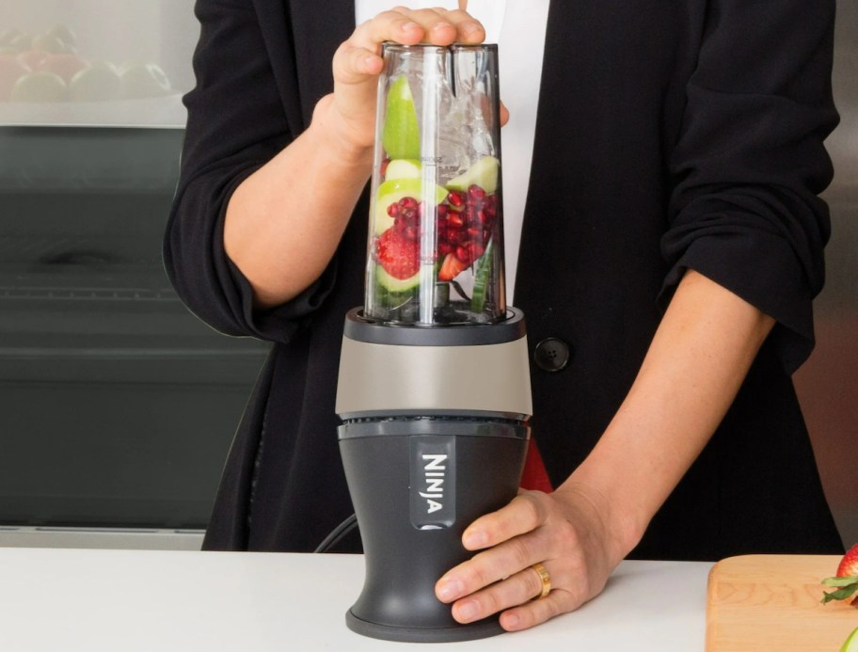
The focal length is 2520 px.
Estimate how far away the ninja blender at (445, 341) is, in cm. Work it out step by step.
Opposite edges: (430, 44), (430, 642)
Physical size ≈ 33.2 cm
Apparent size = 642 - 44 = 598 px
Depth = focal length · physical size / apparent size = 2520 · 33.2 / 598 = 139.9 cm
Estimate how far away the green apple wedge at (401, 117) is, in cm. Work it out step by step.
Opposite edges: (400, 76), (403, 159)
Physical size ≈ 4.7 cm
Apparent size = √((403 - 400)² + (159 - 76)²) = 83 px
Depth = focal length · physical size / apparent size = 2520 · 4.7 / 83 = 142.7 cm
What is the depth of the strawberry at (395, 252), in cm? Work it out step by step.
Opposite edges: (397, 227), (397, 279)
Physical size ≈ 2.9 cm
Apparent size = 279 - 227 = 52 px
Depth = focal length · physical size / apparent size = 2520 · 2.9 / 52 = 140.5 cm
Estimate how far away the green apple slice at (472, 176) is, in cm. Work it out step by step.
Opposite edges: (445, 184), (497, 184)
Physical size ≈ 2.9 cm
Apparent size = 497 - 445 = 52 px
Depth = focal length · physical size / apparent size = 2520 · 2.9 / 52 = 140.5 cm
